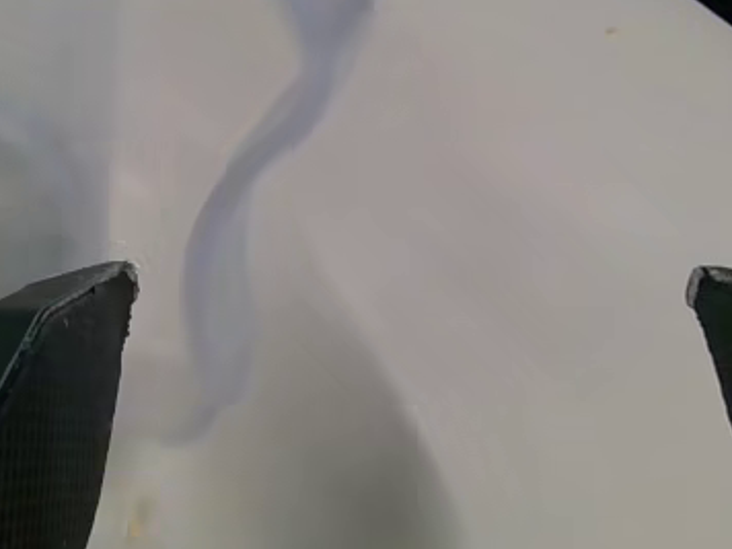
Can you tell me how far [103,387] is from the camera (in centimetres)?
8.8

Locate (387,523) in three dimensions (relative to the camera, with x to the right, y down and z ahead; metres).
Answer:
(0.003, 0.040, 0.134)

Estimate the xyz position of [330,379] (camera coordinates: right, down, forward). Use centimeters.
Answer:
(-0.7, 1.9, 14.9)

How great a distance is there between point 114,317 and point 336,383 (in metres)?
0.063

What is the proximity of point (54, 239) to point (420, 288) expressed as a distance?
0.245 ft

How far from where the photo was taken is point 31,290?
0.276 ft

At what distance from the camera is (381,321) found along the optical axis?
16.1cm

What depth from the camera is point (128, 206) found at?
0.165 m

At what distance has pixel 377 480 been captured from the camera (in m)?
0.139

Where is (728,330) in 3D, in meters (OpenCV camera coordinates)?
(0.041, 0.006, 0.097)

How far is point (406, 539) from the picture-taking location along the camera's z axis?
133mm

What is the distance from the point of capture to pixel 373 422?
14.5 cm

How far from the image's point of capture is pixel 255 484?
0.430 ft

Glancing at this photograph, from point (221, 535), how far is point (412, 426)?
40 mm

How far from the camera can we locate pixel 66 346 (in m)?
0.077

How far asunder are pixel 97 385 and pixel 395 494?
0.219 ft
